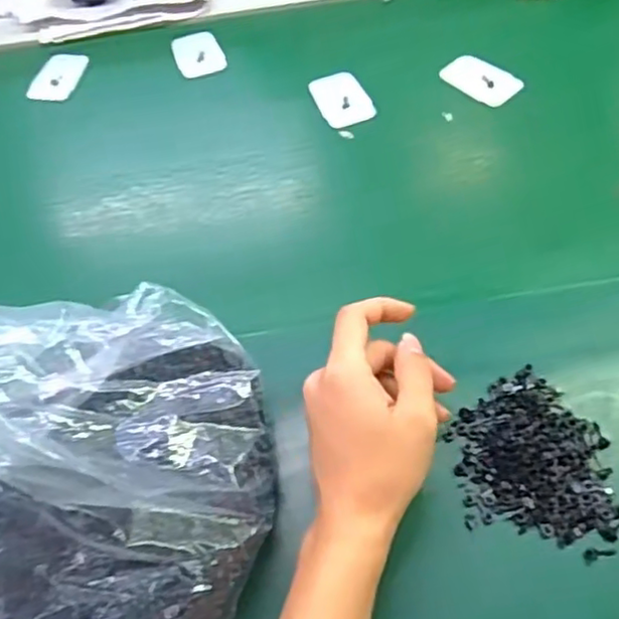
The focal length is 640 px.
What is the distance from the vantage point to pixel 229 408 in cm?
37.8

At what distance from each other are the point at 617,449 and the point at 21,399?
34.7 centimetres

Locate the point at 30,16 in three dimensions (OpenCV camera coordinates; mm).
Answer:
(-301, -317, 682)

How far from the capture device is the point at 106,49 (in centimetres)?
65.7

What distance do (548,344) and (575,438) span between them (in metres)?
0.158

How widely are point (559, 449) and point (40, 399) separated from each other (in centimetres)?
30.2

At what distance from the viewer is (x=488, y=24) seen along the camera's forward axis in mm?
693

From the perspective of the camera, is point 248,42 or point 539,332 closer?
point 539,332

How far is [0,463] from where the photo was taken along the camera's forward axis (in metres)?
0.269

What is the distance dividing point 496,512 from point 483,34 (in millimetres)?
530

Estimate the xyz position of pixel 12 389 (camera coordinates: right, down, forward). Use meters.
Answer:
(-0.160, 0.043, 0.347)

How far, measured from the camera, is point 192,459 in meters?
0.362

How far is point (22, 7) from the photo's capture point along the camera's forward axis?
0.696 meters

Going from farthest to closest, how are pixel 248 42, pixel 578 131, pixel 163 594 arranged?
pixel 578 131 > pixel 248 42 > pixel 163 594

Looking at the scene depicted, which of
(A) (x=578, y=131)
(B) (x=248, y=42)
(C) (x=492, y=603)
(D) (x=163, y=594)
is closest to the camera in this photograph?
(D) (x=163, y=594)

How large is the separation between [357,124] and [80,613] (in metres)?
0.439

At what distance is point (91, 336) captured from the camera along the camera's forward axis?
367 millimetres

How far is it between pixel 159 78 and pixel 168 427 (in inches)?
16.02

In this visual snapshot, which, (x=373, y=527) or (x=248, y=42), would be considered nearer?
(x=373, y=527)

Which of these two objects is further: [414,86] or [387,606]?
[414,86]

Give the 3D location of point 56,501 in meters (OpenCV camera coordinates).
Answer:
(-0.114, 0.086, 0.291)

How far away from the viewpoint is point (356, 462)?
1.087ft

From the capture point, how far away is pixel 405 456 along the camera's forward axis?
0.336 meters
